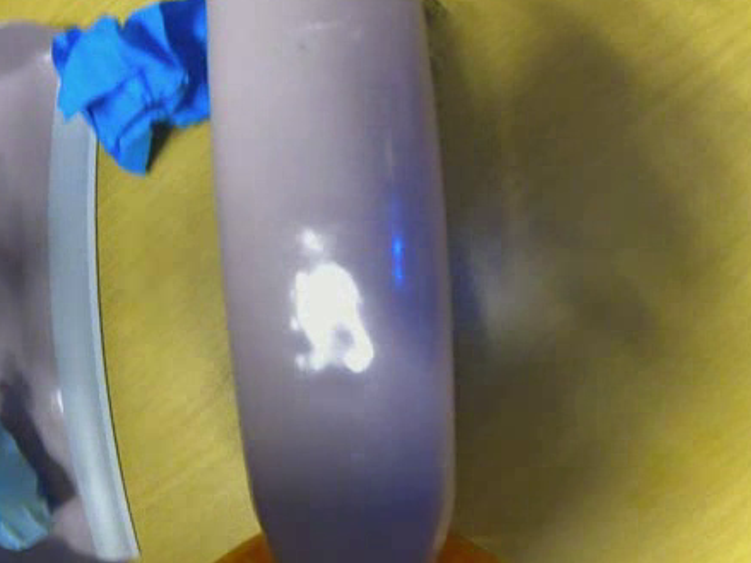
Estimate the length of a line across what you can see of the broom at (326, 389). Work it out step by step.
Actual size ≈ 3.4 cm
Edge pixels: (236, 397), (454, 380)
Apparent size = √((454 - 236)² + (397 - 380)²) = 219 px
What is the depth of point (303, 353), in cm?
7.6
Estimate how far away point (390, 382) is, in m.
0.076
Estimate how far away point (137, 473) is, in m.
0.173
